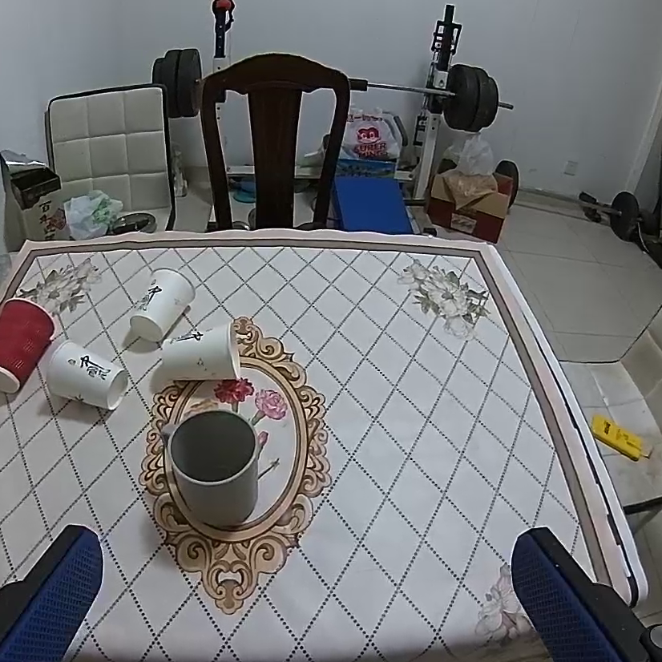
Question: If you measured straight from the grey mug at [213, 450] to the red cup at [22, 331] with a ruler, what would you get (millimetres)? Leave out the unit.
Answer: 337

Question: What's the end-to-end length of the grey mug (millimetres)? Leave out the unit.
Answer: 119

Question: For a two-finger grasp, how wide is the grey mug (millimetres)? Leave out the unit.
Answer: 83

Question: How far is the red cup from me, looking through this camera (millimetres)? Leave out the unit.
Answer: 581

